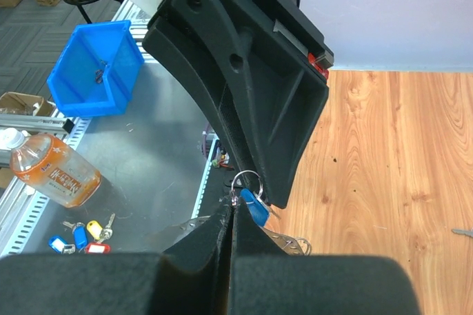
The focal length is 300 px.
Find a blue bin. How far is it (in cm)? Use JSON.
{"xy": [93, 76], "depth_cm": 80.8}
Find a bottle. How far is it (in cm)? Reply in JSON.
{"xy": [47, 165], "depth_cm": 51.5}
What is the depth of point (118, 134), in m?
0.716
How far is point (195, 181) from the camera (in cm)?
61.7
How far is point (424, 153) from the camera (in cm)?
57.8
